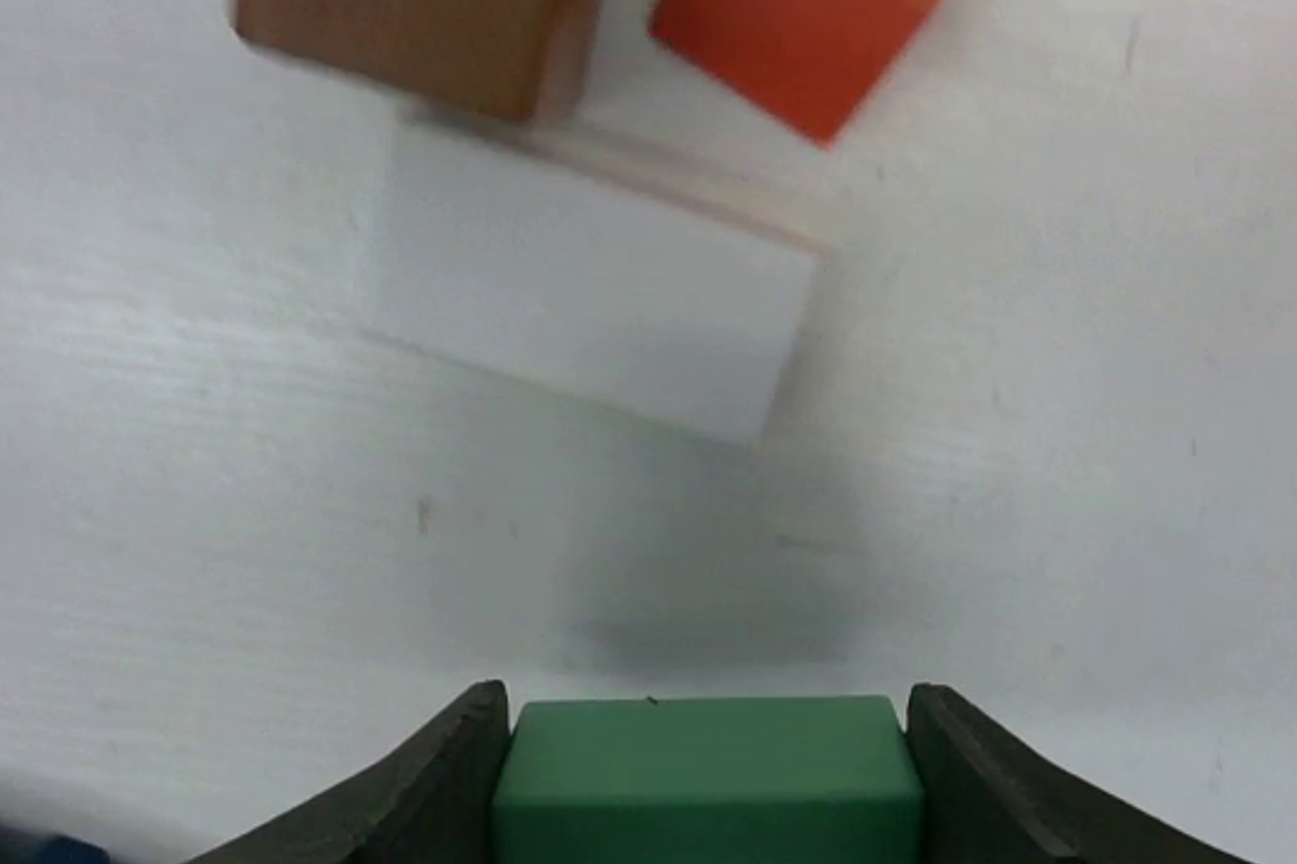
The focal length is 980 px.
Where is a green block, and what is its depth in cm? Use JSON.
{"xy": [708, 793], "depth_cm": 12.2}
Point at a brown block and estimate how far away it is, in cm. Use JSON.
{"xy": [409, 18], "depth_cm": 9.0}
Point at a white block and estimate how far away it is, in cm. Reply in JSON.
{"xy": [588, 282], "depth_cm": 14.2}
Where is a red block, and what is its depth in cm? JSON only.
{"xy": [795, 33], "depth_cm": 12.4}
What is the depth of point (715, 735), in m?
0.135
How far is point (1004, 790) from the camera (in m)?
0.100
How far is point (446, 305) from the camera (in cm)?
14.2
